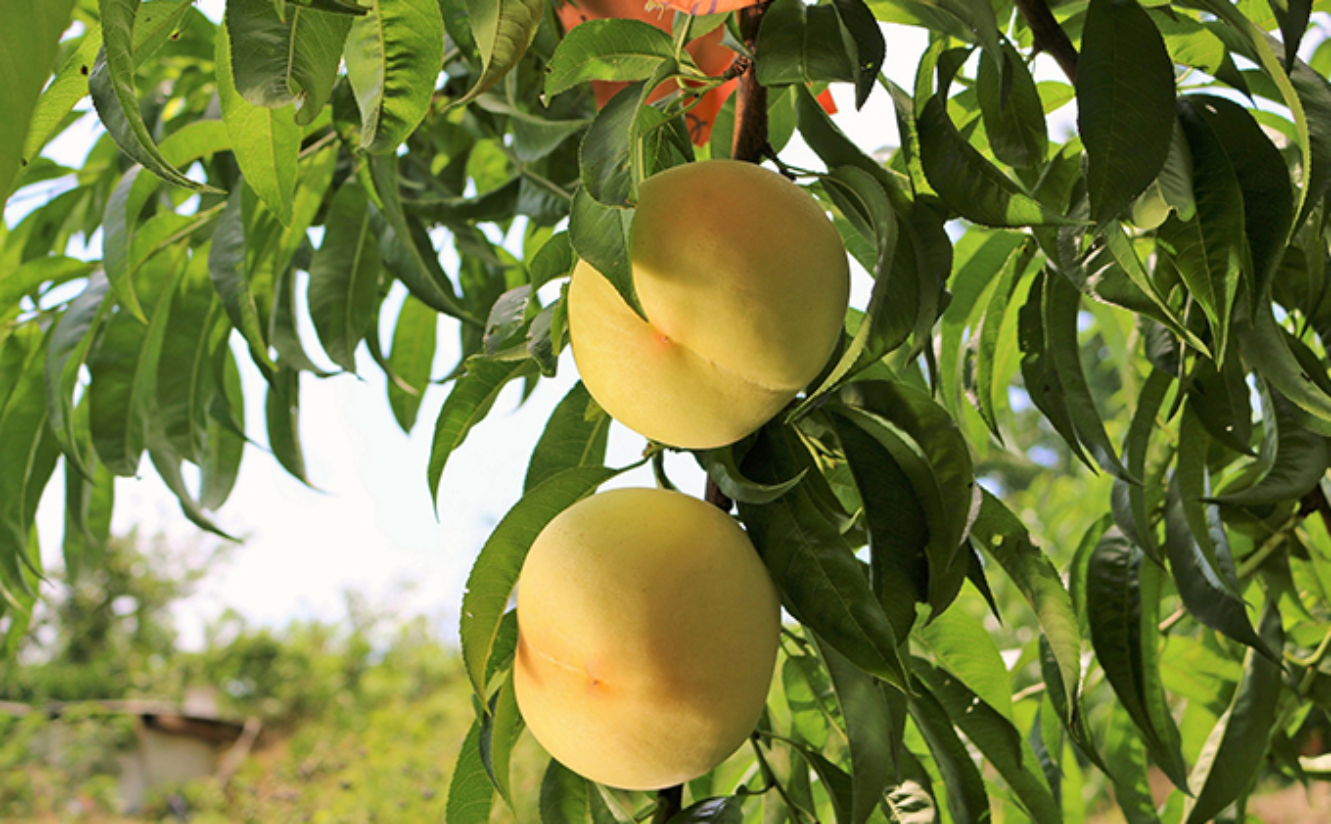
[request] What's the z-distance of the green leaf at x=817, y=566 from the camera? Use a full sentence.
[reply] Relative to the camera, the green leaf at x=817, y=566 sits at a depth of 428 millimetres.
[request] Need depth of the narrow pointed leaf at x=1132, y=644 from the camera. Use a full sentence.
[reply] From the lens, the narrow pointed leaf at x=1132, y=644 is about 602 millimetres away.
[request] What's the distance from my viewpoint to the peach at x=642, y=639? Use a full sentence.
[reply] Seen from the camera, the peach at x=642, y=639 lies at a depth of 414 millimetres.
[request] What's the depth to the spot at pixel x=1255, y=337? Use a full sentence.
[reply] From the lens, the spot at pixel x=1255, y=337 is about 476 millimetres away.
[request] How much more depth does the spot at pixel x=171, y=271 have than the spot at pixel x=780, y=523? Use a full sentence.
[reply] The distance from the camera to the spot at pixel x=171, y=271 minus the distance to the spot at pixel x=780, y=523 comes out to 285 millimetres.
[request] Determine whether the spot at pixel x=1275, y=208 is positioned at a distance of less than 300 millimetres from the camera.
[reply] no
